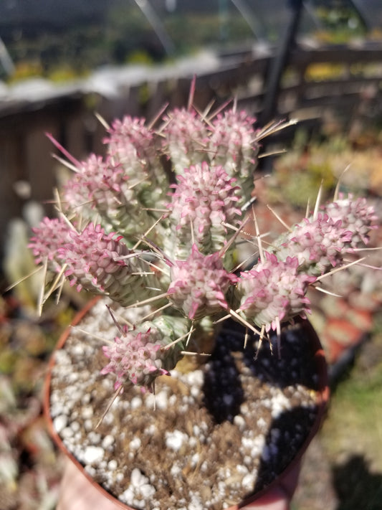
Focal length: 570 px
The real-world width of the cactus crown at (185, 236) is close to 10.8cm.
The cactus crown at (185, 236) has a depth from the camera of 18.5cm.
